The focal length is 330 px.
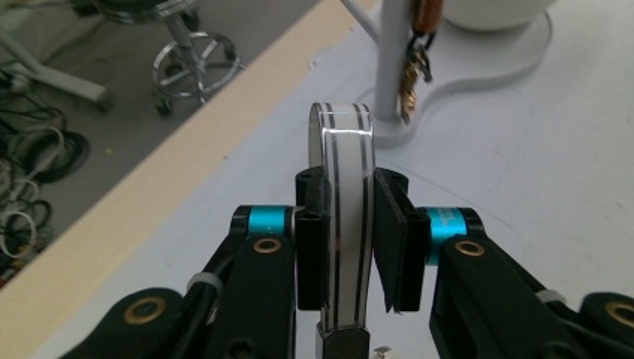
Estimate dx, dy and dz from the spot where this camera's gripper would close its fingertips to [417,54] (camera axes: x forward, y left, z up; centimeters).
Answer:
(9.7, -5.6, 8.9)

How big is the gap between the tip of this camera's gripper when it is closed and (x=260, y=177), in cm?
17.2

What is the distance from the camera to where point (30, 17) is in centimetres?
164.2

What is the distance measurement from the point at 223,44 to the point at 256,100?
3.260ft

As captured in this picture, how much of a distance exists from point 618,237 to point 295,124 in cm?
25.6

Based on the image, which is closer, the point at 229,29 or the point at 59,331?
the point at 59,331

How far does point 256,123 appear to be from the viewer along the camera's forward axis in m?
0.331

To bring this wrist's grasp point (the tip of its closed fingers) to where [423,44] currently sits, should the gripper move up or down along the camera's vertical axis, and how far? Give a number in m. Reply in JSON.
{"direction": "up", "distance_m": 0.096}

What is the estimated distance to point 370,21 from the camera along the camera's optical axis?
219 mm

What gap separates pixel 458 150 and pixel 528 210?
6.8 cm

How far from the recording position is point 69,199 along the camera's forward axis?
1055mm

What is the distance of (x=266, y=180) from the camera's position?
27.3 cm

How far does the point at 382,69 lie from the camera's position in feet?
0.760

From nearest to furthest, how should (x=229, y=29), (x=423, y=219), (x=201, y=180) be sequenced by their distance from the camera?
(x=423, y=219) → (x=201, y=180) → (x=229, y=29)

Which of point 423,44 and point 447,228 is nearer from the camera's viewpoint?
point 447,228

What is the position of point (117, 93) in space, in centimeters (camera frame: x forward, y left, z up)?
(128.4, 79.6, 34.4)

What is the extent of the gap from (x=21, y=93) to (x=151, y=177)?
59.91 inches

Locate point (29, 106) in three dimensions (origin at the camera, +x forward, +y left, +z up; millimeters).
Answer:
(1290, 1154, 291)

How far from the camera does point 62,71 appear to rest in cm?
139.6

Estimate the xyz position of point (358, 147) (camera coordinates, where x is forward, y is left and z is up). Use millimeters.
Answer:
(100, -12, 10)

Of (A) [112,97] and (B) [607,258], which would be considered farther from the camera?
(A) [112,97]

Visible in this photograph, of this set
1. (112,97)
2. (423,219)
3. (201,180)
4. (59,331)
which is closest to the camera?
(423,219)

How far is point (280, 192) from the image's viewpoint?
0.266 m

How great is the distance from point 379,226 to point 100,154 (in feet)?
4.296

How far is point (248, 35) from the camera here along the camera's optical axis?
1411 millimetres

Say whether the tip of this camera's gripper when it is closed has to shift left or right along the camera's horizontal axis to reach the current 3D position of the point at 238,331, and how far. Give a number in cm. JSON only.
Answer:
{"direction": "left", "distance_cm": 2.2}

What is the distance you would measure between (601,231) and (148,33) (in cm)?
172.8
